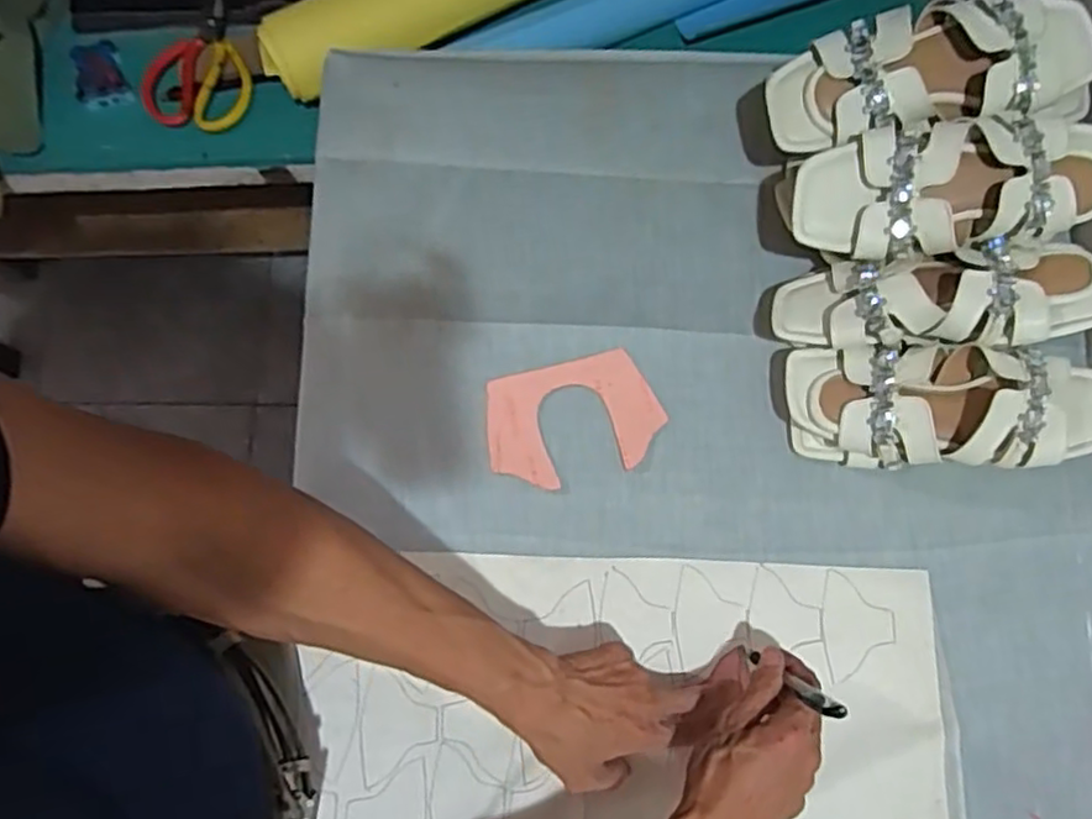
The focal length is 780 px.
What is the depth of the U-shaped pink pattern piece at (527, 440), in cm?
66.2
